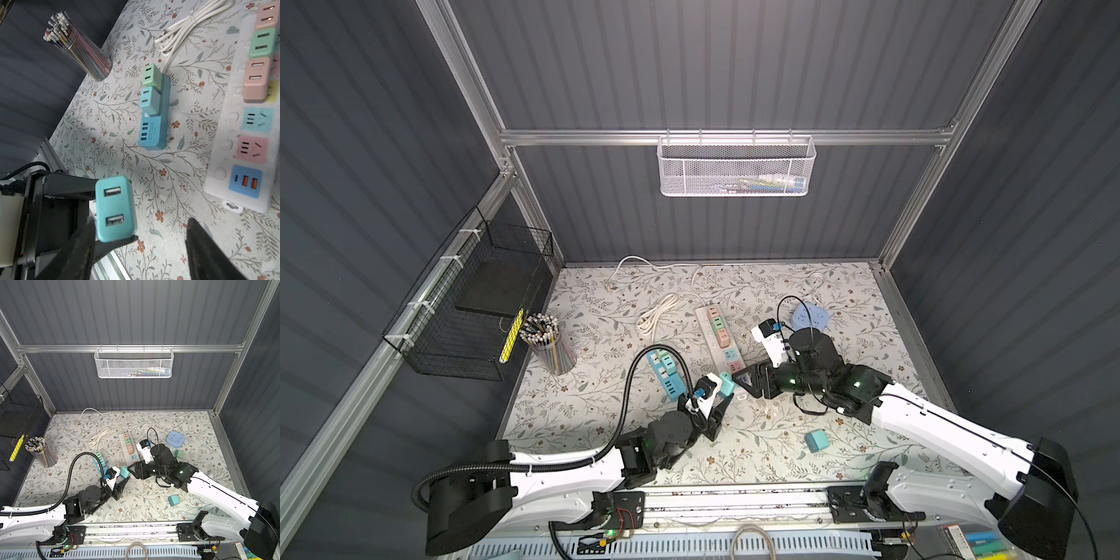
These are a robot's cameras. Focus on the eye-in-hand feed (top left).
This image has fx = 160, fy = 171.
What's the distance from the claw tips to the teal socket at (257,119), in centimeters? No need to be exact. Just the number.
22
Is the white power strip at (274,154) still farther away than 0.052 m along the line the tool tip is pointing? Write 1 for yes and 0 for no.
1
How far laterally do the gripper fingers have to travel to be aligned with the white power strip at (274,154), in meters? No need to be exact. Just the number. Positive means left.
-0.17
